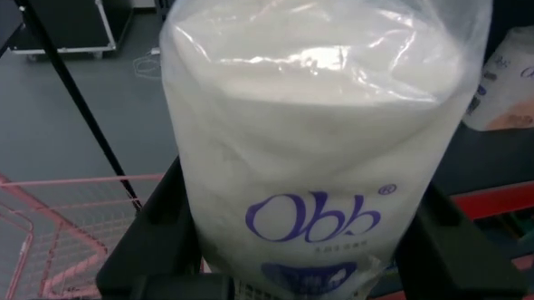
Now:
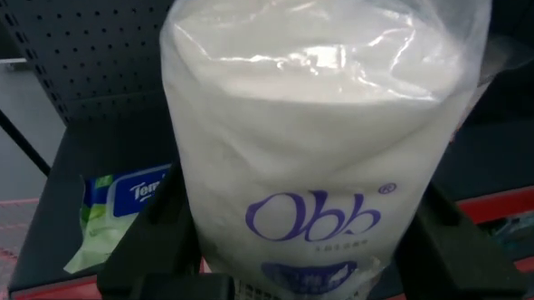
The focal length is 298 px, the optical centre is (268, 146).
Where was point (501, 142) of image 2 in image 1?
out of view
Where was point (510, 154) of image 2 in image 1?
out of view
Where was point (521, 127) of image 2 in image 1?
out of view
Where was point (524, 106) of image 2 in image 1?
out of view
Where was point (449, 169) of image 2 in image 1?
out of view
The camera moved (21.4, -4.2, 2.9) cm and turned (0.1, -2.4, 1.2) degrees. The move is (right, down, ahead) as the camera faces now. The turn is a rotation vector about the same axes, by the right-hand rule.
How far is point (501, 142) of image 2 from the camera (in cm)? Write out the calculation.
Match in image 1: out of view, so can't triangulate
Estimated depth ≈ 52.0 cm
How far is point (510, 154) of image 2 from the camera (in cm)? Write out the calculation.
Match in image 1: out of view, so can't triangulate
Estimated depth ≈ 50.0 cm
